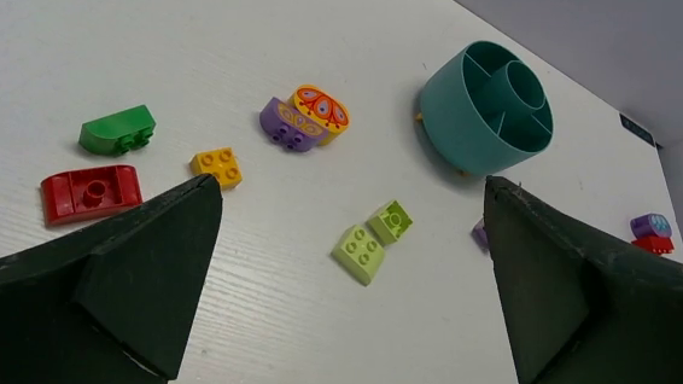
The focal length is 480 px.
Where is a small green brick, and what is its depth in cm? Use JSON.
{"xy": [358, 254], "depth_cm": 43.5}
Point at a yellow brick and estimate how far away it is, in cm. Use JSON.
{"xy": [220, 163], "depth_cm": 39.9}
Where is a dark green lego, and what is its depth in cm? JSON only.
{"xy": [126, 131], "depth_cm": 35.5}
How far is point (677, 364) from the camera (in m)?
0.058
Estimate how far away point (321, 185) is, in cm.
46.7
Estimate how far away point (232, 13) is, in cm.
49.8
